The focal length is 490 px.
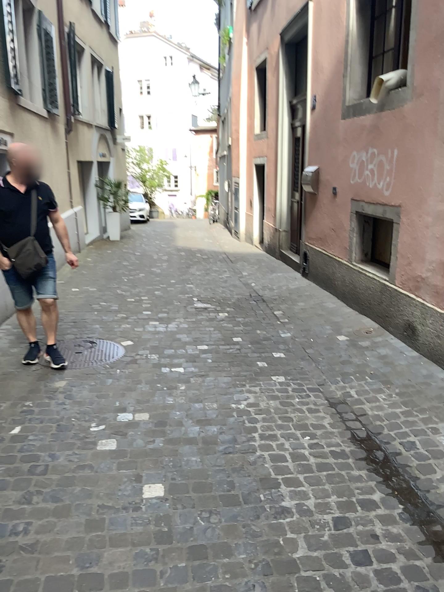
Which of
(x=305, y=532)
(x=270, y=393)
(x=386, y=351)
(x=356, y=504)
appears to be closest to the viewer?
(x=305, y=532)

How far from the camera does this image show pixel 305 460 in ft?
8.14

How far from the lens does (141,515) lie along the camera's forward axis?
206 centimetres

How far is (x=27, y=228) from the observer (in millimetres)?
3471

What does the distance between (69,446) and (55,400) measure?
575 millimetres

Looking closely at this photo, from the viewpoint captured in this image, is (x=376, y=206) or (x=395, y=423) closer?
(x=395, y=423)

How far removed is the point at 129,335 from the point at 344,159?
9.09 feet

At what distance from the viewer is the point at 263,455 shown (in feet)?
8.26

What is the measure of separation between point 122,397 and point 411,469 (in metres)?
1.72

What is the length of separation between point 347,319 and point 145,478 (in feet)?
9.40

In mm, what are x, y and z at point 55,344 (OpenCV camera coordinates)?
(-1334, 444, 3963)

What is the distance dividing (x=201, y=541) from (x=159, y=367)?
1769mm

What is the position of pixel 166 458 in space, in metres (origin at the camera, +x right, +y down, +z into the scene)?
(-0.27, 0.84, 2.47)

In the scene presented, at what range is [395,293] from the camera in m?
4.12

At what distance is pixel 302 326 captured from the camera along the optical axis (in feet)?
14.8

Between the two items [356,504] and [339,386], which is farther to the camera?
[339,386]

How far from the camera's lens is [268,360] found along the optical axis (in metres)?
3.78

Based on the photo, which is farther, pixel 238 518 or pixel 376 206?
pixel 376 206

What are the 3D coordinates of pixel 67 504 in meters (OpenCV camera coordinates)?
(-0.66, 0.92, 2.12)

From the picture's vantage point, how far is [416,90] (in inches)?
144

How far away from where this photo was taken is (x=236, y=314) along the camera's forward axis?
16.1 feet

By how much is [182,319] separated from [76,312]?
111 cm

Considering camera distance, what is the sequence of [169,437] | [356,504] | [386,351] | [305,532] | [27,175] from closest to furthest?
[305,532], [356,504], [169,437], [27,175], [386,351]
